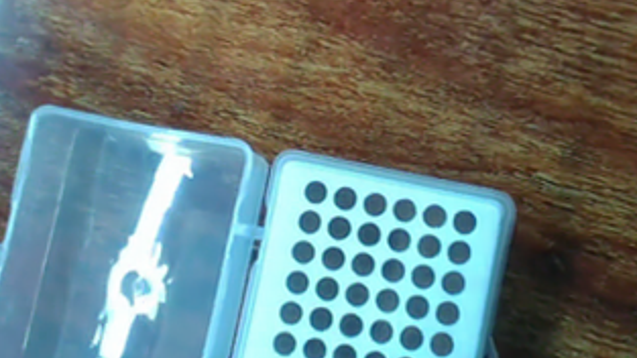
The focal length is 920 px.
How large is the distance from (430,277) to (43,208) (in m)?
0.159

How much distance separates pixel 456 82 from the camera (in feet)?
1.226

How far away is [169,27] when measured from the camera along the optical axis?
15.01 inches

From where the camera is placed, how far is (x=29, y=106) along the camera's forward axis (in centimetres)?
38.1

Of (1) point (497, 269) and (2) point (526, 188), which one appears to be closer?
(1) point (497, 269)

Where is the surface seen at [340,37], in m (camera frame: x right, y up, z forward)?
(0.009, 0.058, 0.377)

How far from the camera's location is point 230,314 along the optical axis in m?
0.357

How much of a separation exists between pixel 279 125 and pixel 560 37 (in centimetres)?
12.1

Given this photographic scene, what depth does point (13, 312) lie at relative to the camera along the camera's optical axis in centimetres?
36.5

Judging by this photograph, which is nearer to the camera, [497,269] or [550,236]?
[497,269]

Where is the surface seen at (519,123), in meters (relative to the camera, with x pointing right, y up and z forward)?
(0.082, 0.023, 0.371)

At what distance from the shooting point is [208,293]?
1.214 ft

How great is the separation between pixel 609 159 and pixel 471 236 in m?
0.091

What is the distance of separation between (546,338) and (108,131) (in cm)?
19.5

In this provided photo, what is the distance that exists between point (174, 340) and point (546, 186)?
16.2cm

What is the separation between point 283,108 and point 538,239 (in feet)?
0.379

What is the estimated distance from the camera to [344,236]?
31.3 cm

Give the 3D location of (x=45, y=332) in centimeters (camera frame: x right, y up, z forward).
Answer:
(-10.8, -6.1, 37.1)

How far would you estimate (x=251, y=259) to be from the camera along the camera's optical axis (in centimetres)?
36.1

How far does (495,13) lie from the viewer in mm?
375
